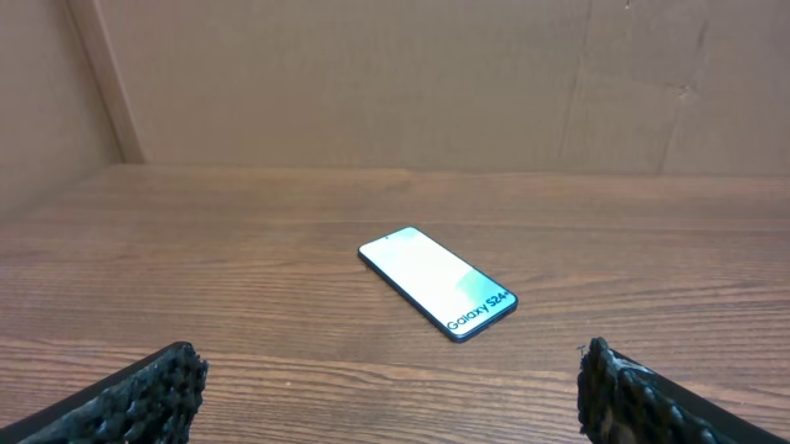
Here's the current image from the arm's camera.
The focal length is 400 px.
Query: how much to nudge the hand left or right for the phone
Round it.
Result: Right by 0.06 m.
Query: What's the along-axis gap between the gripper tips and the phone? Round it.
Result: ~0.22 m.
